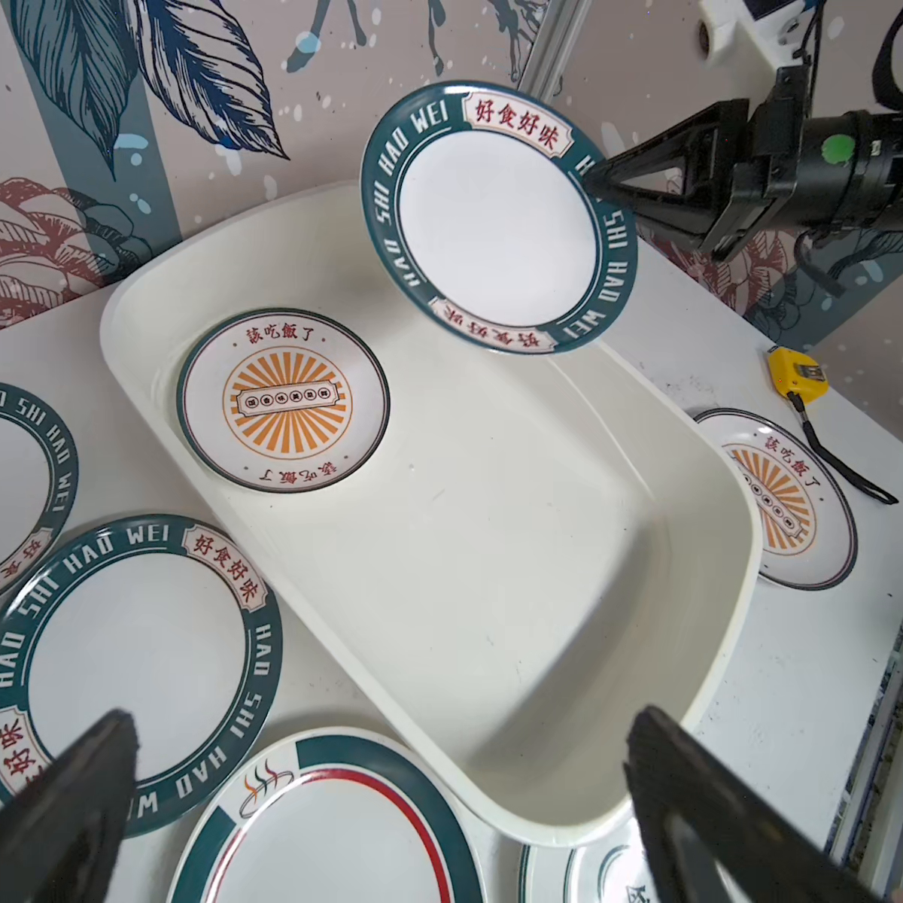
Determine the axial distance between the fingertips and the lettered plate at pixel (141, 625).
Approximately 19 centimetres.

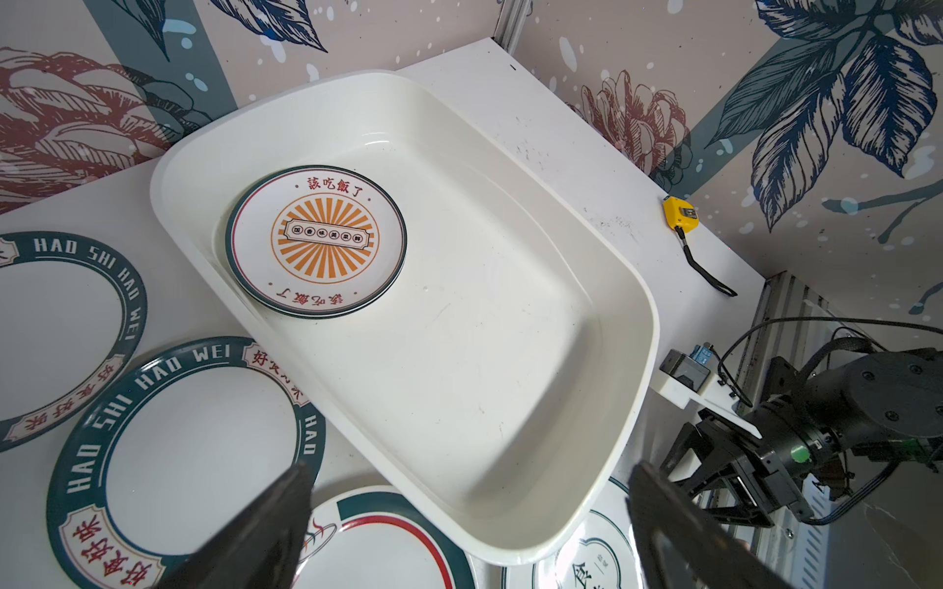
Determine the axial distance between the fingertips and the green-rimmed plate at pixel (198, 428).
Approximately 14 centimetres.

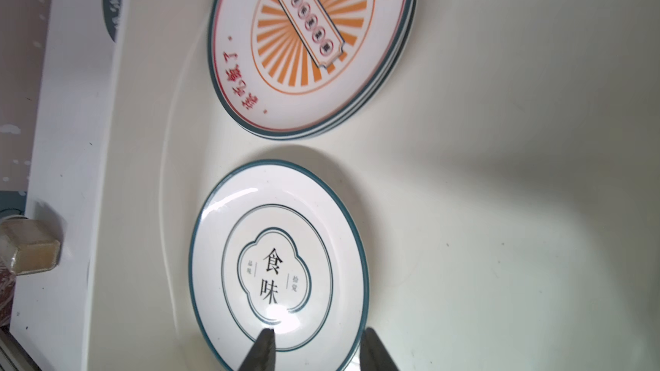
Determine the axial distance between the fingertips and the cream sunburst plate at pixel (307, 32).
Approximately 18 centimetres.

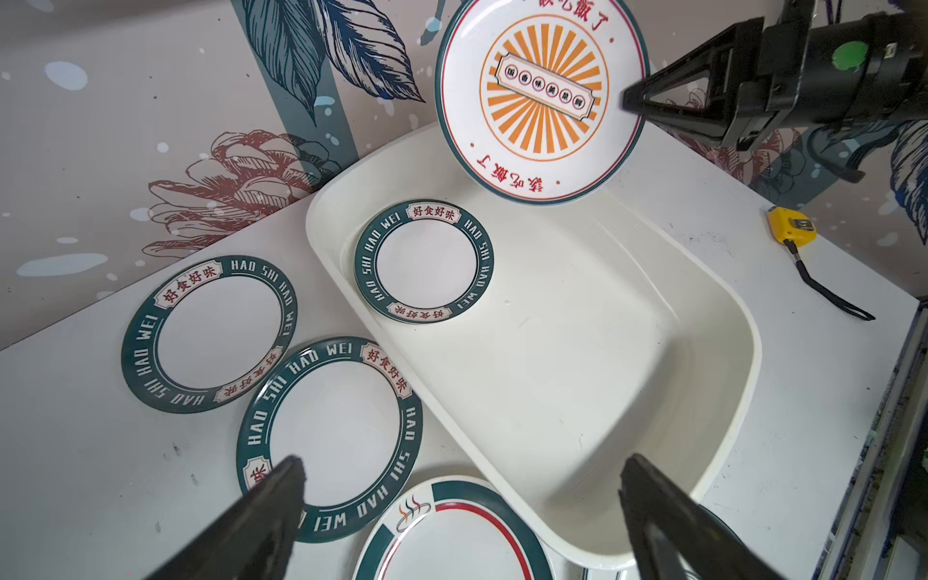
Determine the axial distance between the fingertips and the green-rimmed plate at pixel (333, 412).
Approximately 19 centimetres.

